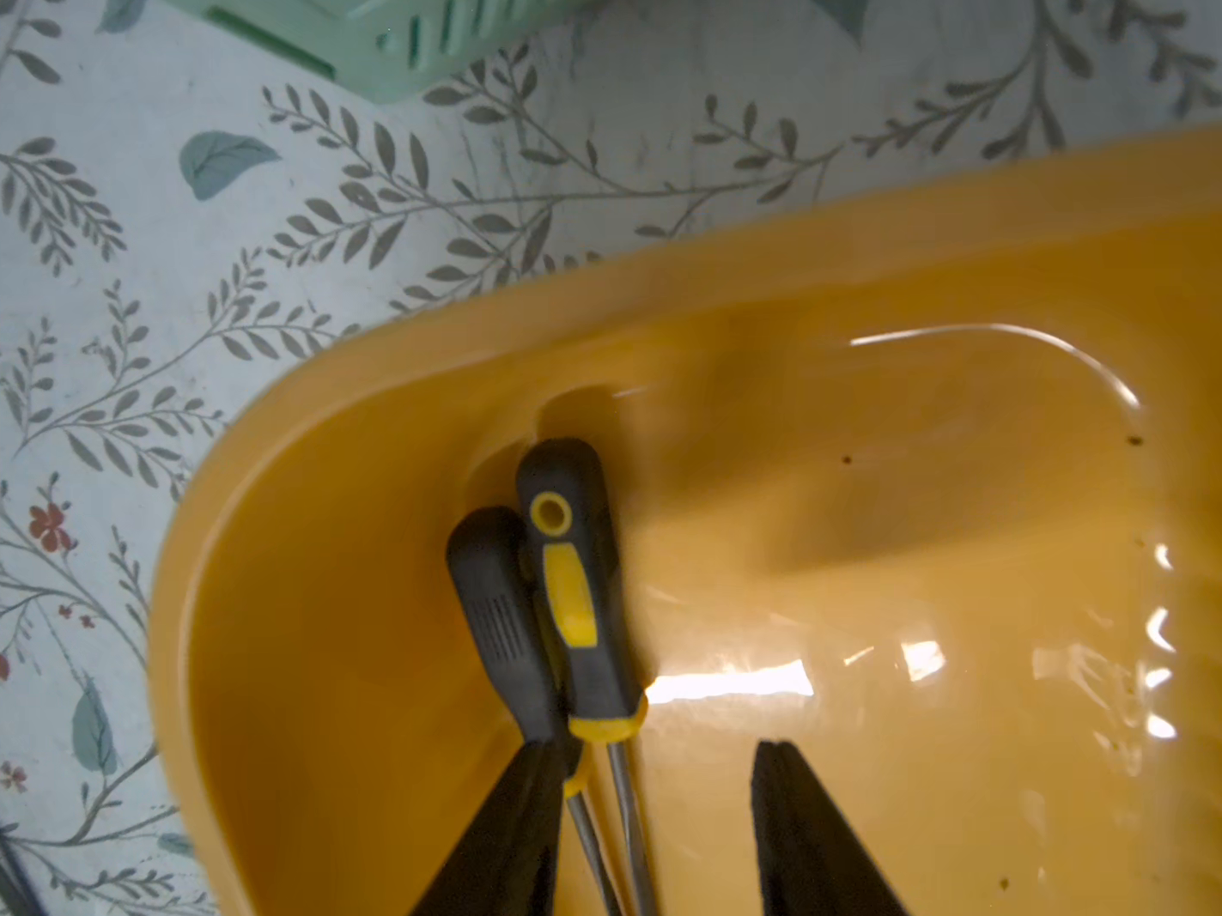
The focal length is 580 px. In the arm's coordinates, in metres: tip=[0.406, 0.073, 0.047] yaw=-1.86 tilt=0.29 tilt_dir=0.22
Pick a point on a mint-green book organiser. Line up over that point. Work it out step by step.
Mint-green book organiser: pixel (381, 15)
Spot straight below the gripper: (689, 650)
Offset right in the image ≈ -0.045 m
Offset up in the image ≈ 0.111 m
Image right, in the arm's axes = (cos(yaw), sin(yaw)) = (cos(-1.86), sin(-1.86)) = (-0.285, -0.958)
Image up, in the arm's axes = (-sin(yaw), cos(yaw)) = (0.958, -0.285)
Move = offset right × image right + offset up × image up = -0.045 × (-0.285, -0.958) + 0.111 × (0.958, -0.285) = (0.119, 0.011) m
Goal = tip + move = (0.406, 0.073) + (0.119, 0.011) = (0.525, 0.084) m
Length of the move = √(0.119² + 0.011²) = 0.120 m
Already lined up (within 0.02 m)? 0.120 ≥ 0.02, so no
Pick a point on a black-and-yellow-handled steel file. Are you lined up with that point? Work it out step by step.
Black-and-yellow-handled steel file: pixel (559, 480)
Spot straight below the gripper: (689, 650)
Offset right in the image ≈ -0.023 m
Offset up in the image ≈ 0.040 m
Image right, in the arm's axes = (cos(yaw), sin(yaw)) = (cos(-1.86), sin(-1.86)) = (-0.285, -0.958)
Image up, in the arm's axes = (-sin(yaw), cos(yaw)) = (0.958, -0.285)
Move = offset right × image right + offset up × image up = -0.023 × (-0.285, -0.958) + 0.040 × (0.958, -0.285) = (0.045, 0.011) m
Goal = tip + move = (0.406, 0.073) + (0.045, 0.011) = (0.451, 0.084) m
Length of the move = √(0.045² + 0.011²) = 0.046 m
Lined up (within 0.02 m)? 0.046 ≥ 0.02, so no
